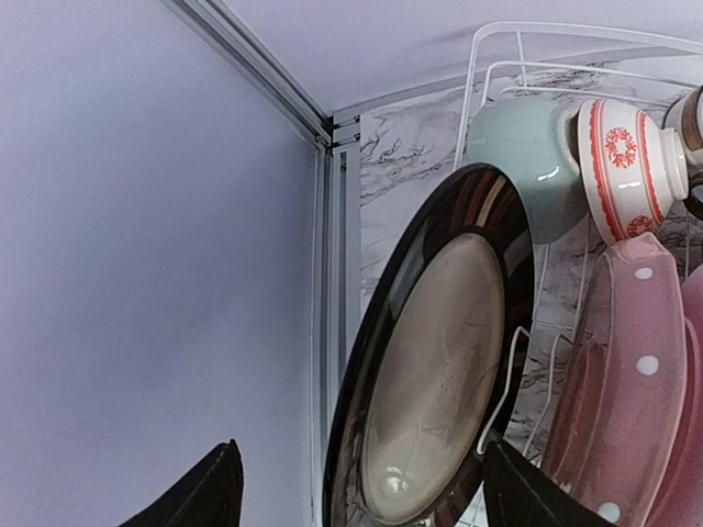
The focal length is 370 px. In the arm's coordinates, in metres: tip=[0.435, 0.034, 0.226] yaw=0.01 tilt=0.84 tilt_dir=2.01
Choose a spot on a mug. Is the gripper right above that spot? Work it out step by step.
Mug: pixel (521, 134)
Spot straight below the gripper: (441, 428)
Gap right in the picture ≈ 0.067 m
Gap up in the picture ≈ 0.174 m
Picture right, in the arm's axes = (cos(yaw), sin(yaw)) = (cos(0.01), sin(0.01)) = (1.000, 0.010)
Picture up, in the arm's axes = (-sin(yaw), cos(yaw)) = (-0.010, 1.000)
Move = gap right × picture right + gap up × picture up = 0.067 × (1.000, 0.010) + 0.174 × (-0.010, 1.000) = (0.065, 0.175) m
Target = tip + move = (0.435, 0.034) + (0.065, 0.175) = (0.500, 0.209) m
Length of the move = √(0.065² + 0.175²) = 0.187 m
Lined up (within 0.02 m)? 0.187 ≥ 0.02, so no
